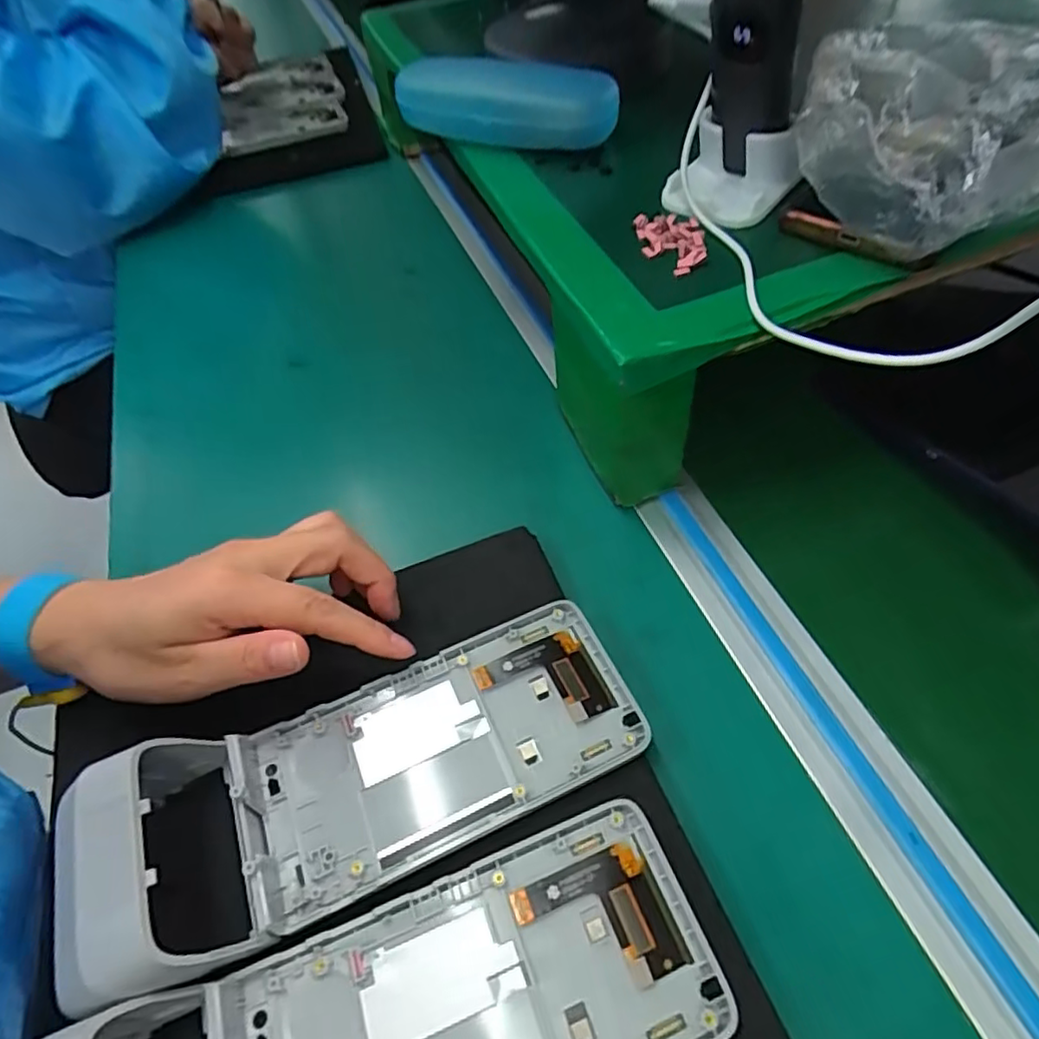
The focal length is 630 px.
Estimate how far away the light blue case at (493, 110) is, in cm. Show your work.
Opposite edges: (394, 94), (619, 113)
Physical size ≈ 15.4 cm
Size in pixels = √((619 − 394)² + (113 − 94)²) = 226 px
Depth = focal length × physical size ÷ size in pixels = 630 × 15.4 ÷ 226 = 42.9 cm
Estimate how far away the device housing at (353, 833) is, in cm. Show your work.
Opposite edges: (52, 924), (621, 679)
Physical size ≈ 25.1 cm
Size in pixels = √((621 − 52)² + (924 − 679)²) = 620 px
Depth = focal length × physical size ÷ size in pixels = 630 × 25.1 ÷ 620 = 25.5 cm
